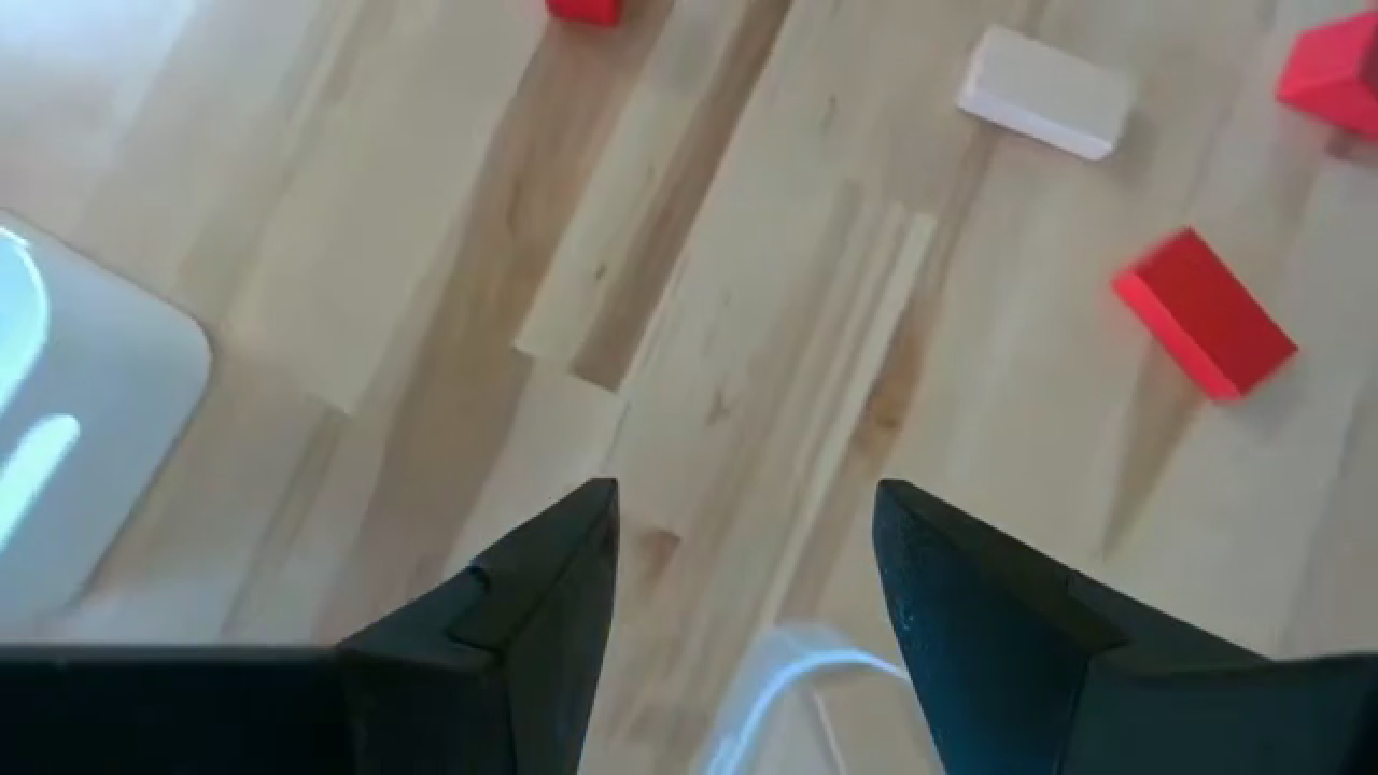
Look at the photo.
**How long is the red block at (1202,317) in actual size?
(A) 6.2 cm
(B) 3.1 cm**
(A) 6.2 cm

**In this picture, how far from the camera is the red block at (1202,317)?
(A) 25.5 cm
(B) 38.7 cm**
(A) 25.5 cm

**What's the spatial distance between the plain wood block at (1043,95) and the red block at (1202,317)?
(A) 2.4 cm
(B) 21.2 cm
(C) 10.2 cm
(D) 4.9 cm**
(C) 10.2 cm

**Quick one: is the plain wood block at (1043,95) under 6 cm wide?
(A) No
(B) Yes**
(B) Yes

**How much length does the plain wood block at (1043,95) have?
(A) 6.3 cm
(B) 13.8 cm**
(A) 6.3 cm

**I'd like the distance from the camera to the plain wood block at (1043,95).
(A) 26.5 cm
(B) 18.6 cm**
(A) 26.5 cm

